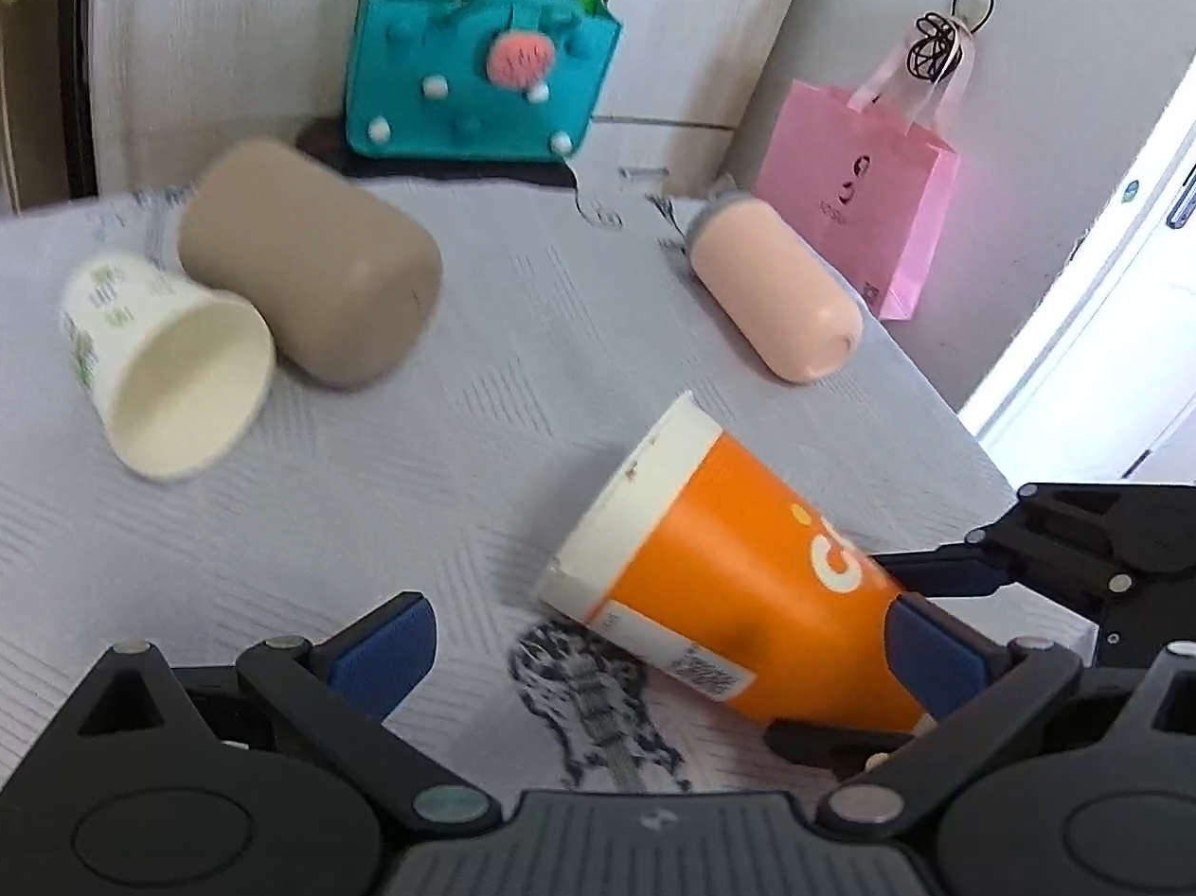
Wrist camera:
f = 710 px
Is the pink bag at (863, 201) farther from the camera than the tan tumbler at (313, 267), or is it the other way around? the pink bag
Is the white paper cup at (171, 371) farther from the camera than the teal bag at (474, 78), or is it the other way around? the teal bag
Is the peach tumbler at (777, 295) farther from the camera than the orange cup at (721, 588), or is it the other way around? the peach tumbler
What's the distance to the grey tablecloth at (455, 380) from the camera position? around 29.4 centimetres
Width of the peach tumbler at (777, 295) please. around 5.9 centimetres
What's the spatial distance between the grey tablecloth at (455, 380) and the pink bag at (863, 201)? around 74.9 centimetres
